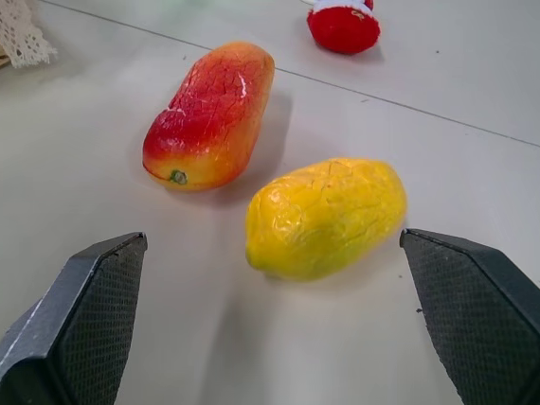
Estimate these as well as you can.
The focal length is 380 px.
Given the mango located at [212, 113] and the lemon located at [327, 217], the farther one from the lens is the mango.
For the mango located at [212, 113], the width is 5 centimeters.
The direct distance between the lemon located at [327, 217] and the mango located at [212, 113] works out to 8 centimeters.
